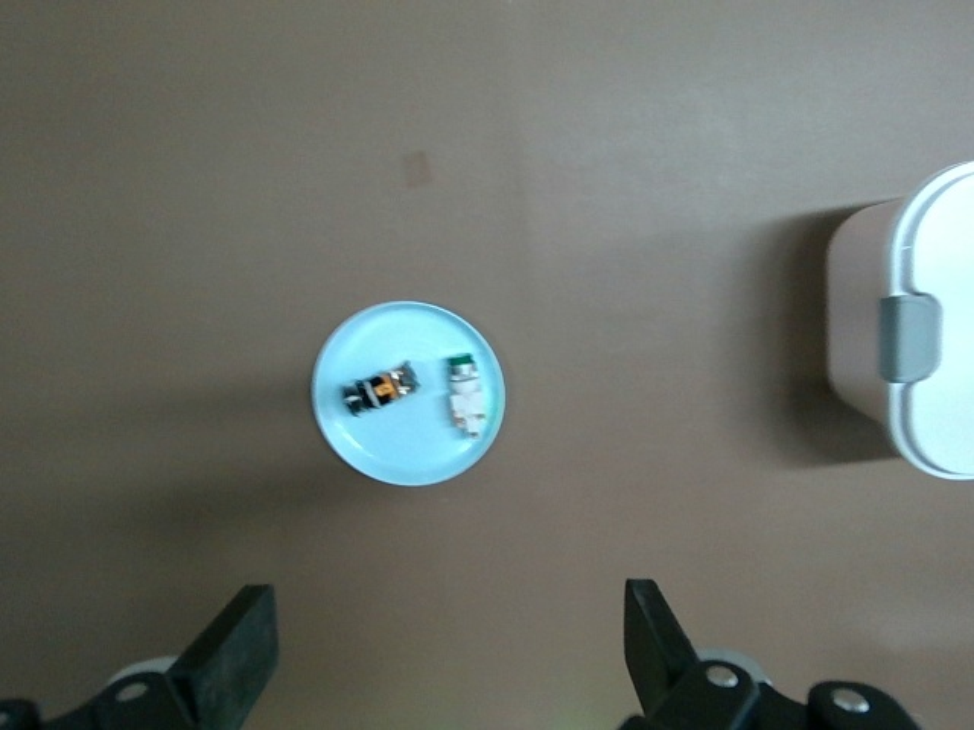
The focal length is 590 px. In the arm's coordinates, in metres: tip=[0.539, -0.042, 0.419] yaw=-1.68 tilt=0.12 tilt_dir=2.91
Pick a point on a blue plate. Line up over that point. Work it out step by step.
Blue plate: at (407, 444)
Going straight down, the gripper lands at: (487, 348)
Error right in the picture ≈ -0.085 m
Error up in the picture ≈ -0.100 m
Picture right, in the arm's axes = (cos(yaw), sin(yaw)) = (cos(-1.68), sin(-1.68)) = (-0.109, -0.994)
Picture up, in the arm's axes = (-sin(yaw), cos(yaw)) = (0.994, -0.109)
Move = error right × picture right + error up × picture up = -0.085 × (-0.109, -0.994) + (-0.100) × (0.994, -0.109) = (-0.090, 0.095) m
Target = tip + move = (0.539, -0.042) + (-0.090, 0.095) = (0.449, 0.053) m
Length of the move = √((-0.090)² + 0.095²) = 0.131 m
Lined up already (within 0.02 m)? 0.131 ≥ 0.02, so no
